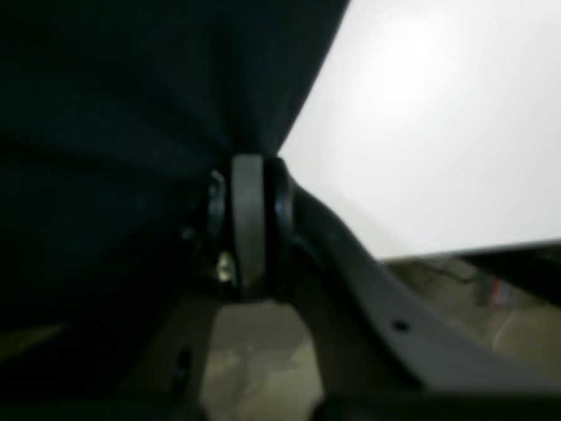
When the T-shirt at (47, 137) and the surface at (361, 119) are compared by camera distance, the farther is the surface at (361, 119).
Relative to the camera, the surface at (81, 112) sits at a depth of 105 mm.
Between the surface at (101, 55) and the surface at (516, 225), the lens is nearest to the surface at (101, 55).
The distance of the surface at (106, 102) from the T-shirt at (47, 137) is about 21 mm.
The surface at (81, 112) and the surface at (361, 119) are 95 mm apart.
